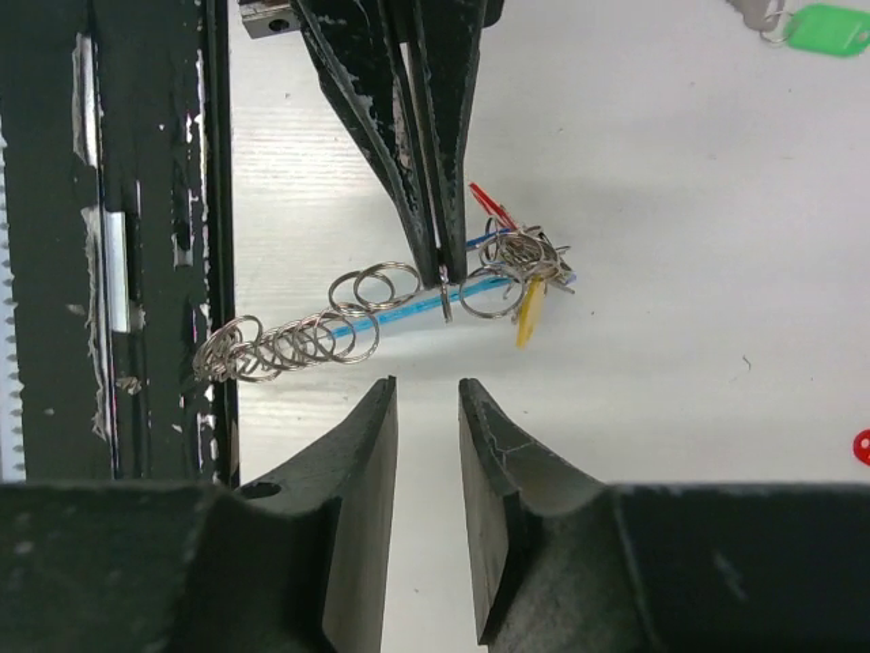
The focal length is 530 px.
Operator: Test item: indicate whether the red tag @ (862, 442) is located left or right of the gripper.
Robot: That's right.
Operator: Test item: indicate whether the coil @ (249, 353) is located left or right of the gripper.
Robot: That's left.
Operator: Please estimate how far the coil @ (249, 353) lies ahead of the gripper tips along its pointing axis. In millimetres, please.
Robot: I'd say 104 mm.
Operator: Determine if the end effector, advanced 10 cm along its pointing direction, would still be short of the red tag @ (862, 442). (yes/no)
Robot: no
